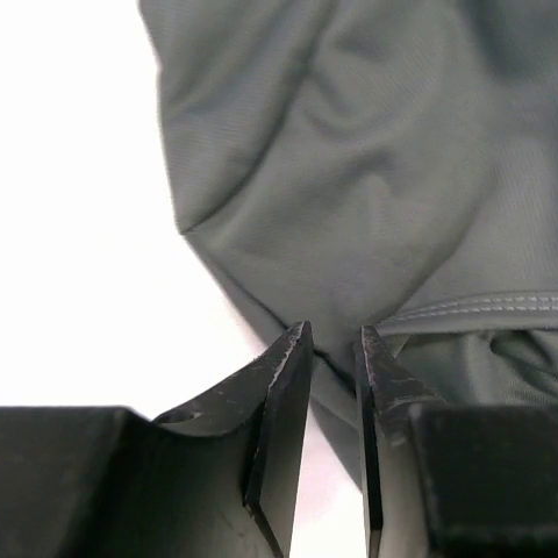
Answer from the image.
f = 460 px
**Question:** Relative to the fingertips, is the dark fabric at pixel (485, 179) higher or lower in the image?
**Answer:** higher

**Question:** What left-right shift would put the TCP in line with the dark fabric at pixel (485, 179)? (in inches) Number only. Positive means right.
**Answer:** 1.9

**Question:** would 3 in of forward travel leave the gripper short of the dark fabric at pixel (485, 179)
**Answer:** nope

